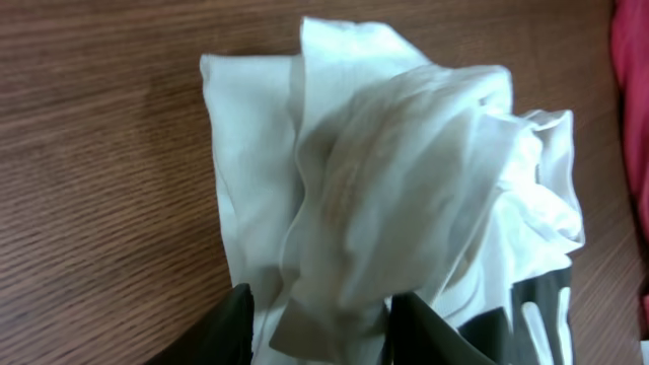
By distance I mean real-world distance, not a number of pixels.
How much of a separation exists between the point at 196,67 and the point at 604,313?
14.63 inches

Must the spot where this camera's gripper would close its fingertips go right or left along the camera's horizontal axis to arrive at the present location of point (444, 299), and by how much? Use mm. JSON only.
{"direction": "right", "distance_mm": 38}

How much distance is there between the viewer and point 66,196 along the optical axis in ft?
0.357

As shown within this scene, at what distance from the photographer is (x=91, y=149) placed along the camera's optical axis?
113 millimetres

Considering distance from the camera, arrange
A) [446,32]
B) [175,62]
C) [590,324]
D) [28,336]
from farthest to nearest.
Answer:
[590,324] → [446,32] → [175,62] → [28,336]

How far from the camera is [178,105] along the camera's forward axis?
0.128 meters

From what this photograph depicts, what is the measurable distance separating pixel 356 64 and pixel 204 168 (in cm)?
7.1

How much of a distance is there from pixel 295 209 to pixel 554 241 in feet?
0.436

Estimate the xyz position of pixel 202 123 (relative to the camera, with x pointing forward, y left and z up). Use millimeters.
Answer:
(132, 49, 24)

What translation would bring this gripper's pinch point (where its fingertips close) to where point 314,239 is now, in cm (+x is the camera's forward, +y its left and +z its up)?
(0.1, 0.2, 1.7)

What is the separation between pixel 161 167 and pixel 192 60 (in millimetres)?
45

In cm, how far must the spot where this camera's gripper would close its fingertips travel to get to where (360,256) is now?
1.9

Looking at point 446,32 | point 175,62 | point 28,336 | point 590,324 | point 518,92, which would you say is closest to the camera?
point 28,336

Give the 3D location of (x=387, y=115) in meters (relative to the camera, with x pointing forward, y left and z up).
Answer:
(0.101, -0.019, 0.021)

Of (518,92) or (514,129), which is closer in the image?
(514,129)

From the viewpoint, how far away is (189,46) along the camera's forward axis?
13.2 centimetres

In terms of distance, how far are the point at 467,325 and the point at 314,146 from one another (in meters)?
0.093

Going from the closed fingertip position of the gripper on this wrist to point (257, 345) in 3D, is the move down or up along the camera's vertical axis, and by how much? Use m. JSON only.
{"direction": "down", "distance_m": 0.022}

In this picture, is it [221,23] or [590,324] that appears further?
[590,324]

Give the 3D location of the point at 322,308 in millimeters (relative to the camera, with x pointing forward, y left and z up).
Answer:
(87, 1, -33)

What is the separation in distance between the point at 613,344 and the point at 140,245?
0.384 m

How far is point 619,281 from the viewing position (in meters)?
0.303

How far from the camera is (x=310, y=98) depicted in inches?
4.24

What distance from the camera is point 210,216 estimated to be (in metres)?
0.131

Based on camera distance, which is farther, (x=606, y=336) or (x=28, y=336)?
(x=606, y=336)

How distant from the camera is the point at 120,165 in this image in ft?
0.384

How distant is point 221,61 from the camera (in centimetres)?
10.8
